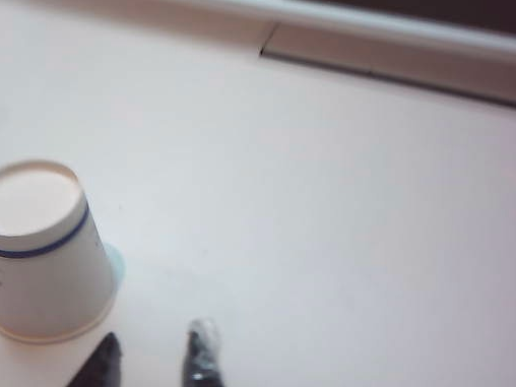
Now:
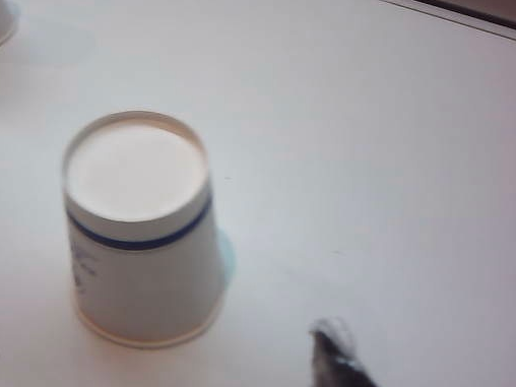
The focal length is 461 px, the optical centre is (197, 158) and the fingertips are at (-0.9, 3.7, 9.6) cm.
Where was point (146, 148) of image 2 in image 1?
[36, 185]
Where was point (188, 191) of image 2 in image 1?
[65, 210]
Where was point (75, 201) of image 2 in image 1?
out of view
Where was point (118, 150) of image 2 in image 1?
[14, 189]
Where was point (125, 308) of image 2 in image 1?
[28, 309]
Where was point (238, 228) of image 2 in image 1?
[125, 245]
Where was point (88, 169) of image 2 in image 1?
out of view
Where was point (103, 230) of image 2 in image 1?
[2, 245]
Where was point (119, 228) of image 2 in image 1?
[14, 241]
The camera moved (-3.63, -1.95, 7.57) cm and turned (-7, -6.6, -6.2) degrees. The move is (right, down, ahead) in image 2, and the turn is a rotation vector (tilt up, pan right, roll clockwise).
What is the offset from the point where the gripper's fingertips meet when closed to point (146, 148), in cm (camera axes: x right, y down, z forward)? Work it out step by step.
Same point in image 1: (36, 185)
Lens distortion: small
Without the rotation = (36, 185) rotated by (7, 6.6, 6.2) degrees = (94, 114)
Disparity in x = 94 - 146 = -52 px
Pixels from centre = 94 - 197 = -103 px
Depth = (focal length * move right - pixels from centre * move ahead) / disparity = (461 * (-3.63) - (-103) * 7.57) / (-52) = (-1673.43 - (-779.71)) / (-52) = -893.72 / (-52) = 17.2 cm
Right of the camera = (x - centre x) * depth / focal length = (146 - 197) * 17.2 / 461 = -1.9 cm
Down from the camera = (y - centre y) * depth / focal length = (148 - 158) * 17.2 / 461 = -0.4 cm
From the fingertips = (right, down, depth) - fingertips = (-1.9, -0.4, 17.2) - (-0.9, 3.7, 9.6) = (-1.0, -4.1, 7.6) cm
Between the fingers? no
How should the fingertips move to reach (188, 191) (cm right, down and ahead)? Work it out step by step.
Same point in image 1: (65, 210)
Lens distortion: small
Without the rotation = (65, 210) rotated by (7, 6.6, 6.2) degrees = (120, 142)
Disparity in x = 120 - 188 = -68 px
Pixels from centre = 120 - 197 = -77 px
Depth = (focal length * move right - pixels from centre * move ahead) / disparity = (461 * (-3.63) - (-77) * 7.57) / (-68) = (-1673.43 - (-582.89)) / (-68) = -1090.54 / (-68) = 16.0 cm
Right of the camera = (x - centre x) * depth / focal length = (188 - 197) * 16.0 / 461 = -0.3 cm
Down from the camera = (y - centre y) * depth / focal length = (191 - 158) * 16.0 / 461 = 1.1 cm
From the fingertips = (right, down, depth) - fingertips = (-0.3, 1.1, 16.0) - (-0.9, 3.7, 9.6) = (0.6, -2.6, 6.4) cm
Between the fingers? no
